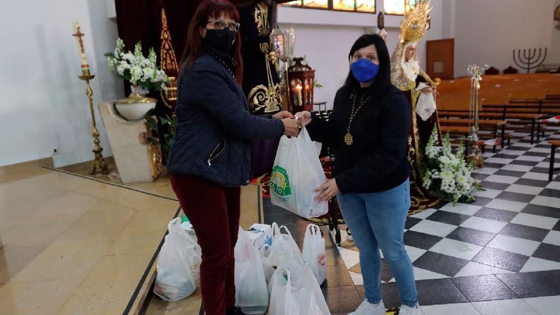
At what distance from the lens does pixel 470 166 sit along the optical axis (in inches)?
162

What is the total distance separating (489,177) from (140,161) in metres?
3.92

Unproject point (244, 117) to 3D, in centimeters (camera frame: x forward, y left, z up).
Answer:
(154, 13, 15)

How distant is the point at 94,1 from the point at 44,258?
4021 millimetres

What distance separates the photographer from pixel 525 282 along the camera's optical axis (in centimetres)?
241

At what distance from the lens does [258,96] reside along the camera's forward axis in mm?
4488

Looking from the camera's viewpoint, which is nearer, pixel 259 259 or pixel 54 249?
pixel 259 259

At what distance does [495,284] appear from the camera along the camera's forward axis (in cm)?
240

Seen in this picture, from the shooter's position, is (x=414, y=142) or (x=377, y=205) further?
(x=414, y=142)

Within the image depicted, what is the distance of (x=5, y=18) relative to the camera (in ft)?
15.0

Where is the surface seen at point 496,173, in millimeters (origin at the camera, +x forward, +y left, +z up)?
(4934, -2603, -191)

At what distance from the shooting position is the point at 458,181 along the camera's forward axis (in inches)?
154

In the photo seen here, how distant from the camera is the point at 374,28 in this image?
1043 cm

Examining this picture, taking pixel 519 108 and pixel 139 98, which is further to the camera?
pixel 519 108

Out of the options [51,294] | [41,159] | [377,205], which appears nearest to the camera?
[377,205]

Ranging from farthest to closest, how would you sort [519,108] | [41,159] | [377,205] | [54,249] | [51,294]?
[519,108] > [41,159] > [54,249] > [51,294] > [377,205]

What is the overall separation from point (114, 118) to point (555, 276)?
12.9 feet

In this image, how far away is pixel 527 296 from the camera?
7.41 feet

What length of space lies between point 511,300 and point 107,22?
18.1 feet

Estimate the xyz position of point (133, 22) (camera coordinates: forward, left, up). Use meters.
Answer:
(5.12, 1.83, 1.68)

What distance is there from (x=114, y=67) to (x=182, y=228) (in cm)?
339

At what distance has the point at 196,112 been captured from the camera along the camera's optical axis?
1536 millimetres

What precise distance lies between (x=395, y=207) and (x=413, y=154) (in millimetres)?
2506
